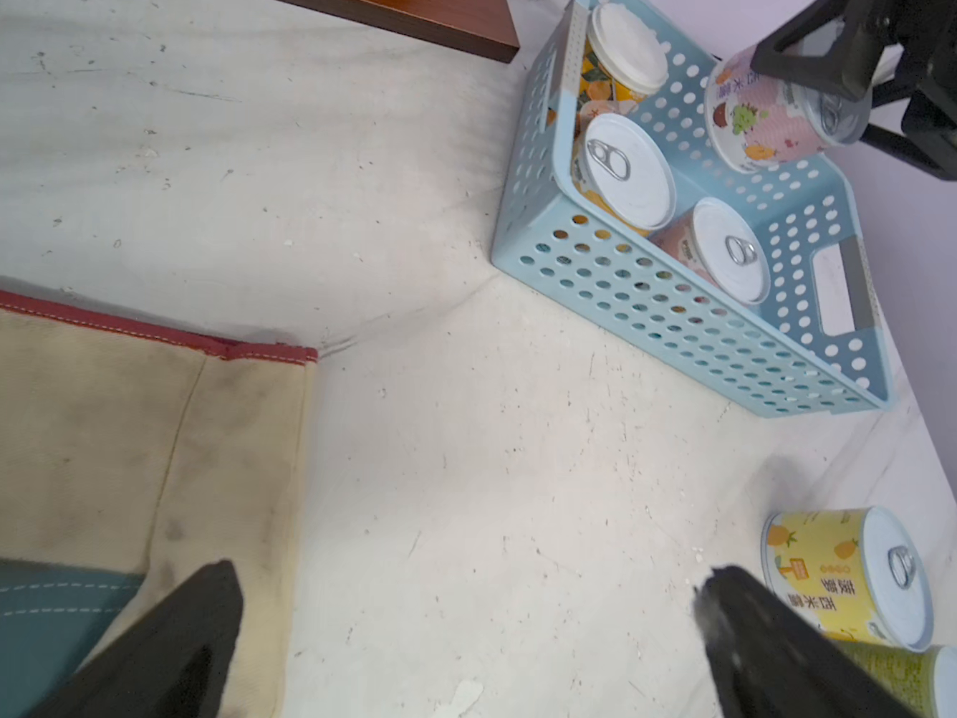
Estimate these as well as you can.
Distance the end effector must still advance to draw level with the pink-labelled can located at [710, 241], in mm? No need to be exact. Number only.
243
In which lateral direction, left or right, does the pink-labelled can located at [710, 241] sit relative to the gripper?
right
